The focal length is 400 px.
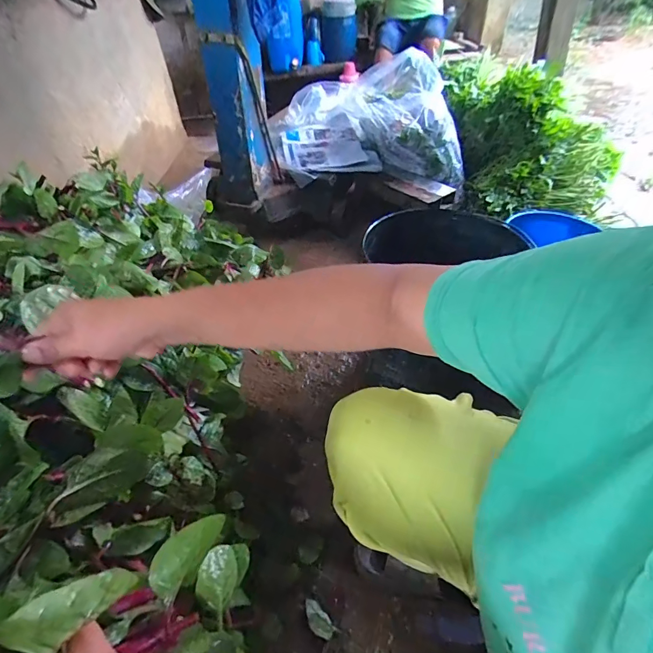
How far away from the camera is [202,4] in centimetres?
109.7

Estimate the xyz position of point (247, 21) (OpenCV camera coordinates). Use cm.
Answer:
(-20.1, -77.1, 101.9)

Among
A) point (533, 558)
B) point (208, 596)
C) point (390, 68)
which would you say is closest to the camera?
point (533, 558)

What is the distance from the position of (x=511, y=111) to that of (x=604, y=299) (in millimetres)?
1359

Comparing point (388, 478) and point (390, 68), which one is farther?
point (390, 68)

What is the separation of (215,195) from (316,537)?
1128mm

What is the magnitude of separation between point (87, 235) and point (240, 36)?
2.352 ft

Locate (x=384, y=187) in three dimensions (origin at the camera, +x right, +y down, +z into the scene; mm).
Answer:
(190, -457, 1325)

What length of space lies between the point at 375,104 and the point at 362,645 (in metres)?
1.297

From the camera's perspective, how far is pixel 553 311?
0.241 m

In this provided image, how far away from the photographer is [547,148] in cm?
127.3

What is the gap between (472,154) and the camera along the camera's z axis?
141.7cm

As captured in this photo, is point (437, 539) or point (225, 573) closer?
point (437, 539)

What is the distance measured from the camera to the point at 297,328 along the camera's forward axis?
39.0cm

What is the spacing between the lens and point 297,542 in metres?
0.676

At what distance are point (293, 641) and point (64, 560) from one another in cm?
36.5

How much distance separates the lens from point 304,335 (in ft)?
1.299

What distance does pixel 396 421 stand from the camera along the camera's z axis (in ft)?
1.249

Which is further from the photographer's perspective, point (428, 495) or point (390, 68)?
point (390, 68)

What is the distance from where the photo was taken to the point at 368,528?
0.391 meters

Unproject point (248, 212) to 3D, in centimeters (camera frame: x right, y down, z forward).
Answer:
(-25.2, -36.8, 129.6)

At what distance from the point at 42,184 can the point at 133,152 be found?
43.46 inches

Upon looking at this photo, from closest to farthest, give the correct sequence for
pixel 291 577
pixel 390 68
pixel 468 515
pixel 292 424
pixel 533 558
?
pixel 533 558 → pixel 468 515 → pixel 291 577 → pixel 292 424 → pixel 390 68
